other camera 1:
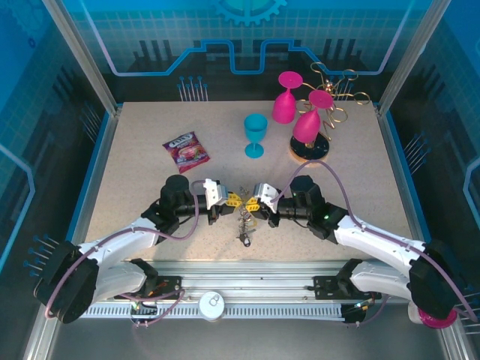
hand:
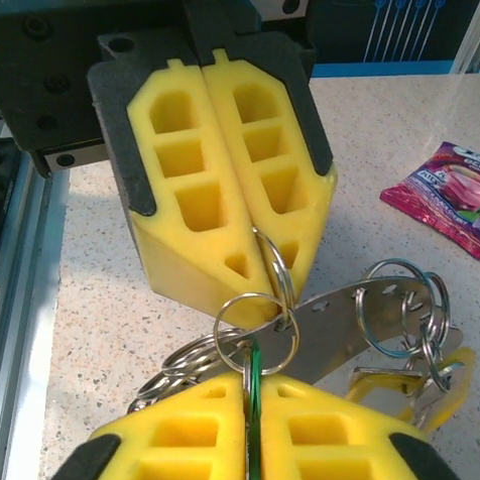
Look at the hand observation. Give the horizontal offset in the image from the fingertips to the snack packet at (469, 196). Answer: 22.4 cm right
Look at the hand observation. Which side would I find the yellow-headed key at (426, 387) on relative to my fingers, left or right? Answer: right
